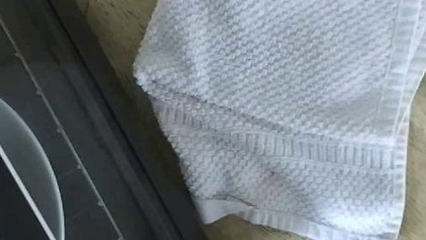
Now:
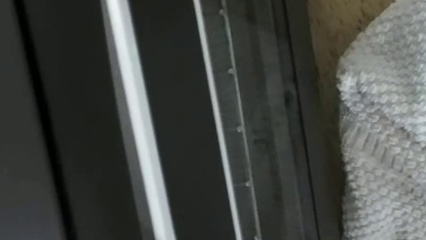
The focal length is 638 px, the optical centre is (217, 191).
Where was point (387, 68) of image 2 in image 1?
[164, 57]
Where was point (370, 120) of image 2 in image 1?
[168, 98]
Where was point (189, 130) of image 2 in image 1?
out of view
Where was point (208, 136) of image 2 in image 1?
out of view
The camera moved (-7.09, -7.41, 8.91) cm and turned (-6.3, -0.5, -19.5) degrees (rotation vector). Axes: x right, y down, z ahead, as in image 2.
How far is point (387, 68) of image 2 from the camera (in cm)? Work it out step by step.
Same point in image 1: (164, 57)
Lens distortion: small
Without the rotation = (164, 57) rotated by (6.3, 0.5, 19.5) degrees = (229, -26)
Disparity in x = 229 - 387 = -158 px
Pixels from centre = 229 - 217 = 12 px
Depth = (focal length · move right - pixels from centre · move ahead) / disparity = (638 · (-7.09) - 12 · 8.91) / (-158) = (-4523.42 - 106.92) / (-158) = -4630.34 / (-158) = 29.3 cm
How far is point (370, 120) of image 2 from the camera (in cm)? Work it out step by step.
Same point in image 1: (168, 98)
Lens distortion: small
Without the rotation = (168, 98) rotated by (6.3, 0.5, 19.5) degrees = (219, 16)
Disparity in x = 219 - 370 = -151 px
Pixels from centre = 219 - 217 = 2 px
Depth = (focal length · move right - pixels from centre · move ahead) / disparity = (638 · (-7.09) - 2 · 8.91) / (-151) = (-4523.42 - 17.82) / (-151) = -4541.24 / (-151) = 30.1 cm
